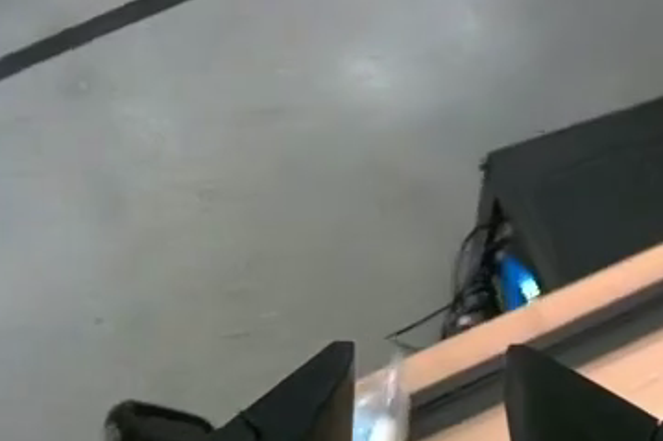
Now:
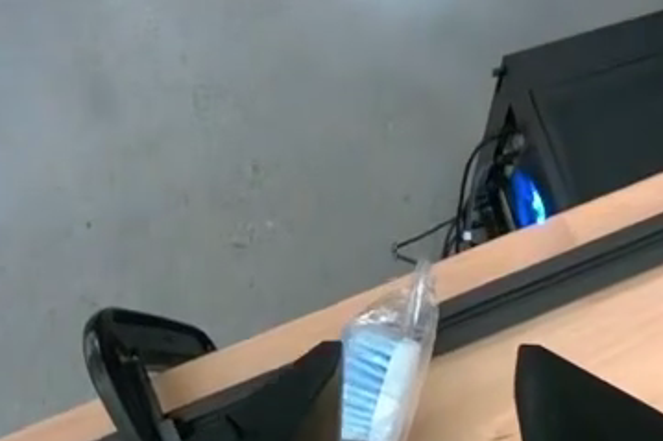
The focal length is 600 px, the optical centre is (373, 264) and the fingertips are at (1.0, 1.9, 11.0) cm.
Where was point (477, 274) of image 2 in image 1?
[469, 354]
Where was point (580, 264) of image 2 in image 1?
[564, 342]
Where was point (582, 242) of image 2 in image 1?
[564, 321]
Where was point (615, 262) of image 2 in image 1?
[595, 339]
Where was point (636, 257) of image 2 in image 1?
[612, 334]
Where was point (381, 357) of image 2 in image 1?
[367, 433]
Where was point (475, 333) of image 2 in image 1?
[466, 411]
